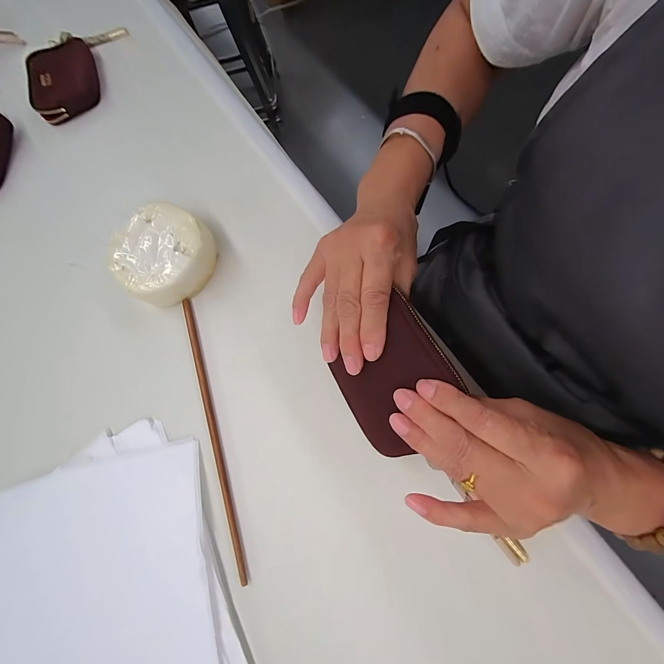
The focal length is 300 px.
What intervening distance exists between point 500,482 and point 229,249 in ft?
0.993

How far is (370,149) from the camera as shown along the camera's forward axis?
4.568 ft

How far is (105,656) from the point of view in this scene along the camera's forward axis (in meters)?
0.457

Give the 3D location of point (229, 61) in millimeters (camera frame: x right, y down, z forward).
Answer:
(-467, -1232, 1368)

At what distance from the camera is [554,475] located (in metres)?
0.148

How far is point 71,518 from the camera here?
24.00 inches

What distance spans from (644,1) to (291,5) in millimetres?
2058

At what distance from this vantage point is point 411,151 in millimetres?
250

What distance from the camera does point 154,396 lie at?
287mm

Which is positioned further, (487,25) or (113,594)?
(113,594)

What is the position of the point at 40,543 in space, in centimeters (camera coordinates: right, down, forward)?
(-54.8, 39.7, 56.6)

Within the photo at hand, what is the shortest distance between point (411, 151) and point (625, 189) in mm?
154

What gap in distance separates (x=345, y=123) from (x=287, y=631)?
62.78 inches

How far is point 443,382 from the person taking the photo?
0.185 meters

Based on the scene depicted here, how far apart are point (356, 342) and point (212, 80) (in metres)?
0.412

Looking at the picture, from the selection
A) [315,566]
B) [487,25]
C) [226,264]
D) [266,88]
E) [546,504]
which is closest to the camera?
[546,504]

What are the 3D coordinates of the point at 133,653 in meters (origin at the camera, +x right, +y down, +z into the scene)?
(-0.306, 0.495, 0.462)

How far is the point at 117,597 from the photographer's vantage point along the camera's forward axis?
20.82 inches

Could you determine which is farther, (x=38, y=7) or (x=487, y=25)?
(x=38, y=7)

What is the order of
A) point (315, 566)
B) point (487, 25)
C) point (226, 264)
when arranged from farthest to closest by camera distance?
point (226, 264) > point (315, 566) > point (487, 25)

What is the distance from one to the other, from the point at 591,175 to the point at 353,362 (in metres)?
0.165

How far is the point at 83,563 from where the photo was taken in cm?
56.3
